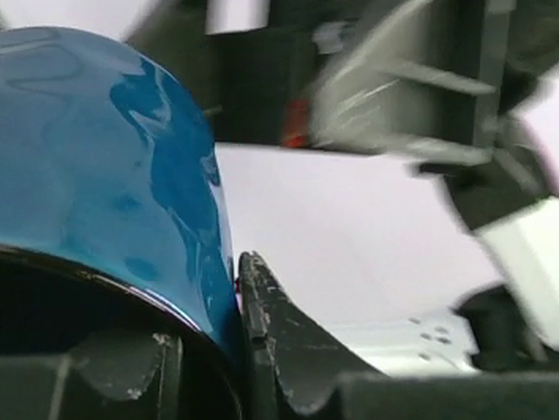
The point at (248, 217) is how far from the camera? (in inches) 33.0 inches
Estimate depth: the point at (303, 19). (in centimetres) 25.8 centimetres
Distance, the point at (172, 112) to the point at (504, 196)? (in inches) 10.0 inches
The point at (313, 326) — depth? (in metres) 0.099 metres
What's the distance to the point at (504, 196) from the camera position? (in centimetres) 34.0 centimetres
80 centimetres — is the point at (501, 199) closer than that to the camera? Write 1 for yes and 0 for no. 1
